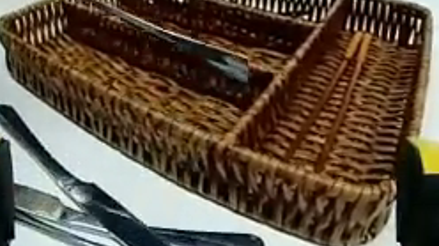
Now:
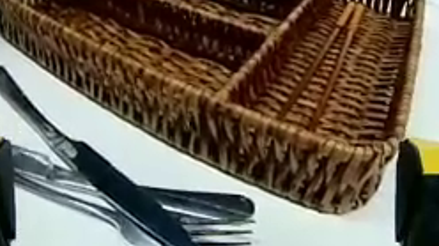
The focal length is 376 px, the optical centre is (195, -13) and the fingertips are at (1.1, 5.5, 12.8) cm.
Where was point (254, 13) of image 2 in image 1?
[261, 47]
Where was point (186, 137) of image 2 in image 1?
[195, 177]
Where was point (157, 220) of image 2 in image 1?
out of view
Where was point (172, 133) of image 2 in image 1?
[181, 173]
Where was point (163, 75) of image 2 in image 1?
[172, 117]
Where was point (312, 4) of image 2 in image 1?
[319, 39]
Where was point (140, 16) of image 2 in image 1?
[148, 54]
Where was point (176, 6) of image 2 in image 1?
[182, 44]
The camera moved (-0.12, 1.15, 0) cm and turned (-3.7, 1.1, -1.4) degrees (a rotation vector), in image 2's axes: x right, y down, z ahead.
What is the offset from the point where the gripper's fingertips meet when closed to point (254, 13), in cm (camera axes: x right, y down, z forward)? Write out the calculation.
In image 1: (261, 47)
Lens distortion: too large to triangulate
Estimated depth ≈ 35.5 cm
Right of the camera = (x - centre x) · depth / focal length = (254 - 195) · 35.5 / 376 = 5.6 cm
Down from the camera = (y - centre y) · depth / focal length = (13 - (-13)) · 35.5 / 376 = 2.5 cm
Offset = (right, down, depth) - fingertips = (5.6, 2.5, 35.5) - (1.1, 5.5, 12.8) = (4.5, -3.0, 22.7) cm
Between the fingers? no
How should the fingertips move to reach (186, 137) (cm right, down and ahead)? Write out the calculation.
In image 1: (195, 177)
Lens distortion: too large to triangulate
Estimated depth ≈ 20.7 cm
Right of the camera ≈ -0.5 cm
Down from the camera ≈ 8.8 cm
Offset = (right, down, depth) - fingertips = (-0.5, 8.8, 20.7) - (1.1, 5.5, 12.8) = (-1.6, 3.3, 7.9) cm
Between the fingers? no
